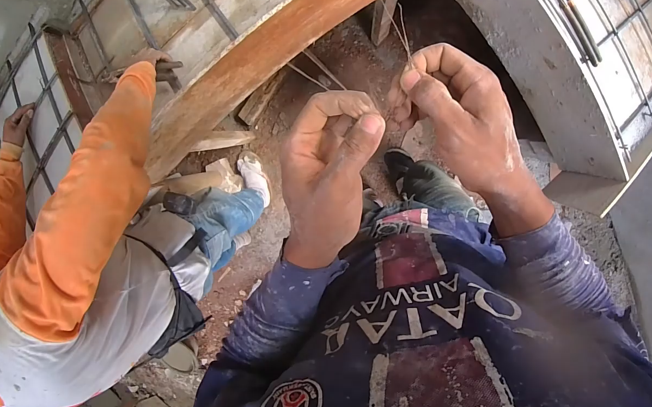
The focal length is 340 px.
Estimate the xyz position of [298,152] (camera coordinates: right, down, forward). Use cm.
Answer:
(-2.2, -4.0, 26.5)

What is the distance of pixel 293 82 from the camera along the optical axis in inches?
53.48

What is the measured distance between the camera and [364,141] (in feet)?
0.811

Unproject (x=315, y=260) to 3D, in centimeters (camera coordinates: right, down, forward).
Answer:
(-1.0, 5.0, 29.0)

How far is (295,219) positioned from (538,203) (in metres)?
0.204

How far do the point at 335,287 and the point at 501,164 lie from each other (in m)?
0.245

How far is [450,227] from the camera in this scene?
50.4cm

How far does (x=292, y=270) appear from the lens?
29.5cm

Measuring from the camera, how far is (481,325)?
235 mm

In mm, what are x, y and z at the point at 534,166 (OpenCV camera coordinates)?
(938, -149, 1292)

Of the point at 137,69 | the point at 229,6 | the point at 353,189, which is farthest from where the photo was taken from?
the point at 229,6

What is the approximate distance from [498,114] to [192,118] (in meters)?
0.492

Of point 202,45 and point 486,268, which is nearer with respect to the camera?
point 486,268

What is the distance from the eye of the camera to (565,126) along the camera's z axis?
56.5cm

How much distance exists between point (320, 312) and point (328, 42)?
1.190m

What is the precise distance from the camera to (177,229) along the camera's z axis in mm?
685

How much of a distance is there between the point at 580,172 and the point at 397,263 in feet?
1.836

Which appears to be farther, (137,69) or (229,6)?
(229,6)

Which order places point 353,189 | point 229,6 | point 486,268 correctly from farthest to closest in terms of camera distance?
point 229,6 → point 486,268 → point 353,189

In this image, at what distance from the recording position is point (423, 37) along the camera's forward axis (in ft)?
4.007

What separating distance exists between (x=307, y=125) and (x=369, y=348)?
0.185 meters

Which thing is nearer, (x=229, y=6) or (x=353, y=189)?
(x=353, y=189)

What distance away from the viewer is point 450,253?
15.07 inches
